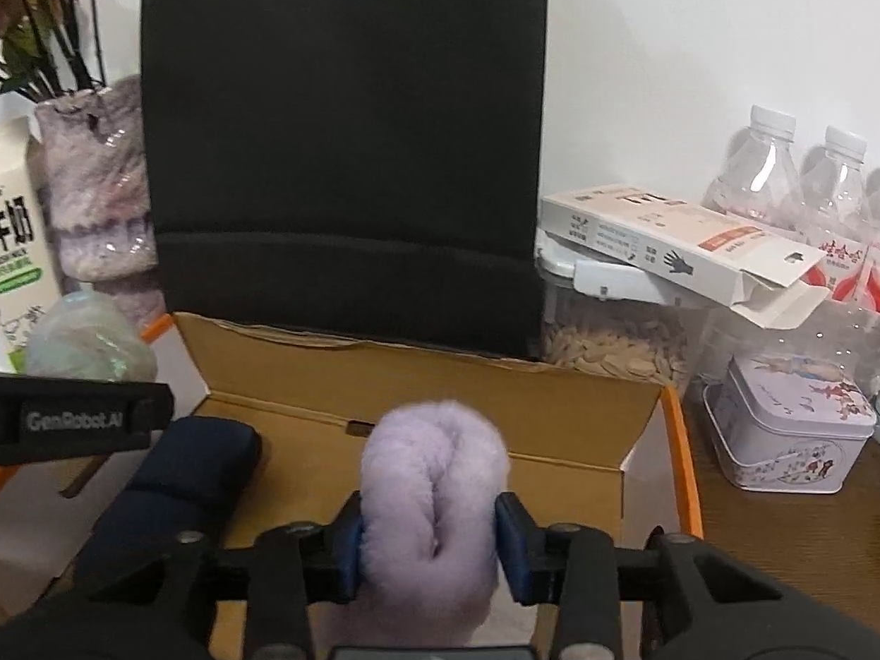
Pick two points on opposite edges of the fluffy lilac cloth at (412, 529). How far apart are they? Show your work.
Physical size: about 3.1 cm
Opposite edges: (363, 517), (495, 550)
Size in pixels = sqrt((495 - 363)^2 + (550 - 517)^2) = 136 px
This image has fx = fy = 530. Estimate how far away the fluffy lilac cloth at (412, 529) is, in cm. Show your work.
Distance from the camera = focal length * physical size / size in pixels = 530 * 3.1 / 136 = 12.1 cm
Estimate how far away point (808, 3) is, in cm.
21.8
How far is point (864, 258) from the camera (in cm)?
26.9
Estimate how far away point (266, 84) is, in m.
0.24
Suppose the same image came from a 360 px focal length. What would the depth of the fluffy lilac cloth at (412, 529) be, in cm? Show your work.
Distance from the camera = focal length * physical size / size in pixels = 360 * 3.1 / 136 = 8.2 cm
